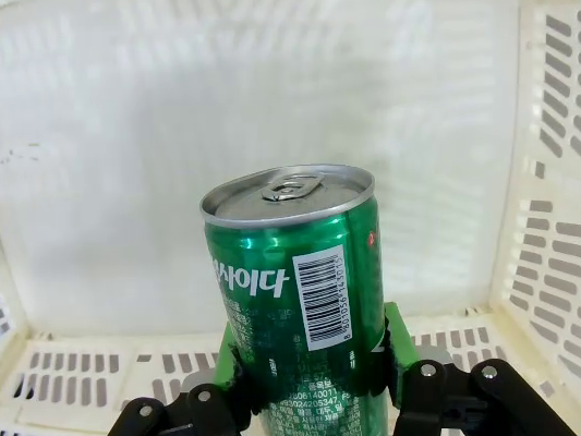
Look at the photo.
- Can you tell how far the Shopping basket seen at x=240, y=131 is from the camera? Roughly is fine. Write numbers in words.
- twenty-two centimetres
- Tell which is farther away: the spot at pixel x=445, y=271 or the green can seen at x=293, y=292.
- the spot at pixel x=445, y=271
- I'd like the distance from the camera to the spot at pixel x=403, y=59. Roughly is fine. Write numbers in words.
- twenty-one centimetres
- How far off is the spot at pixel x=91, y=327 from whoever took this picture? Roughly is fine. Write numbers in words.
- twenty-six centimetres
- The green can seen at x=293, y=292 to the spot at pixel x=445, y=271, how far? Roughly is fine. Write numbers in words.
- nineteen centimetres
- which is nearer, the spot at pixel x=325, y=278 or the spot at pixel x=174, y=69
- the spot at pixel x=325, y=278
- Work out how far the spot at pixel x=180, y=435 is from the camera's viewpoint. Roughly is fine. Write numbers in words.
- nine centimetres
